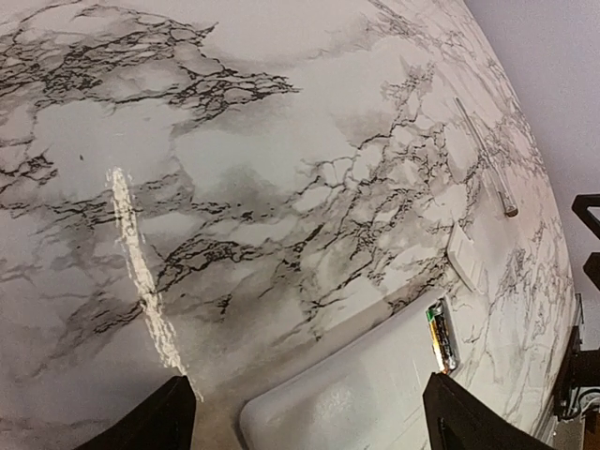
In the actual world, the remote at (356, 397) is how far from pixel (480, 30)? (Unit: cm) Reply in plain English.
Answer:
Pixel (480, 30) lies at a distance from the remote at (356, 397) of about 68.2 cm.
I want to know how far pixel (38, 170) is from pixel (152, 172). (Unit: cm) Reply in plain English.
Answer:
distance from pixel (38, 170) to pixel (152, 172) is roughly 4.4 cm
What's the z-distance of pixel (445, 114) from the camera? (Unit: cm) Reply in plain English.
Answer:
Relative to the camera, pixel (445, 114) sits at a depth of 25.0 cm.
From where this photo was taken, how far away is the remote at (356, 397)? (Unit: cm) Reply in plain English.
Answer:
The photo places the remote at (356, 397) at a depth of 11.3 cm.
Camera-to-pixel (308, 70) range? (Unit: cm) Reply in plain English.
Answer:
The photo places pixel (308, 70) at a depth of 16.5 cm.
